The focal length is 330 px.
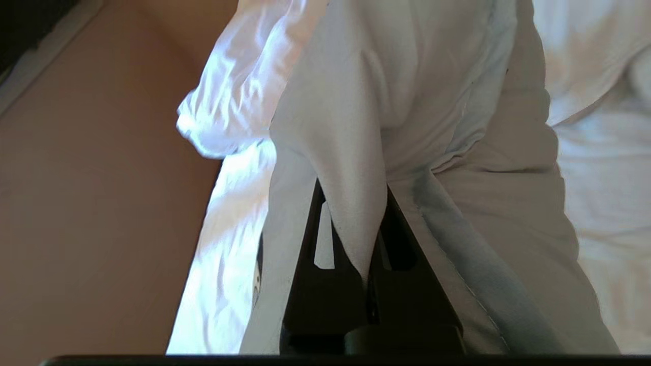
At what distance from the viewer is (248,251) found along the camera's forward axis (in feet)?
2.777

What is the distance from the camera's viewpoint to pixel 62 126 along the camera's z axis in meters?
1.482

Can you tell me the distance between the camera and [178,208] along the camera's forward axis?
6.190ft

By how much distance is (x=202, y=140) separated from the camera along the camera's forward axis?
1.018 meters

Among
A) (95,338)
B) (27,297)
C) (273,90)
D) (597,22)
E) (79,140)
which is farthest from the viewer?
(79,140)

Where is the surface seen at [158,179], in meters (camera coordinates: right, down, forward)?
(-0.937, -0.024, 1.830)

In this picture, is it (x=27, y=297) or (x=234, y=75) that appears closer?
(x=234, y=75)

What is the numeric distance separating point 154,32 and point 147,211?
1.200 metres

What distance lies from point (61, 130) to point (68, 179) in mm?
233

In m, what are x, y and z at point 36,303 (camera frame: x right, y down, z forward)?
(-1.100, 0.457, 1.234)

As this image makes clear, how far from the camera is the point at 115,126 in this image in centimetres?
170.0

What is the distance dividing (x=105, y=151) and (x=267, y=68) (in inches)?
46.75

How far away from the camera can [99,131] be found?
162.1cm

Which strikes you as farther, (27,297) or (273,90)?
(27,297)

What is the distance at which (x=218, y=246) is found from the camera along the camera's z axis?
92.1 cm

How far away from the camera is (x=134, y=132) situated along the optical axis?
1.782 meters

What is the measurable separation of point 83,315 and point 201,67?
1.731m

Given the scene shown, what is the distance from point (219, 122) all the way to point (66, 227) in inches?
38.54

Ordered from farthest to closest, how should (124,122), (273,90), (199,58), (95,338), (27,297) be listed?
(199,58), (124,122), (95,338), (27,297), (273,90)

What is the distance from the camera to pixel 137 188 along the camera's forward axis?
171.0 cm

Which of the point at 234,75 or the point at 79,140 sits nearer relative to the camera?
the point at 234,75

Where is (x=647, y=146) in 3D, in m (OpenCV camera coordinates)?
(0.502, -0.058, 0.503)

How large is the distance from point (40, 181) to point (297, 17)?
4.194 feet
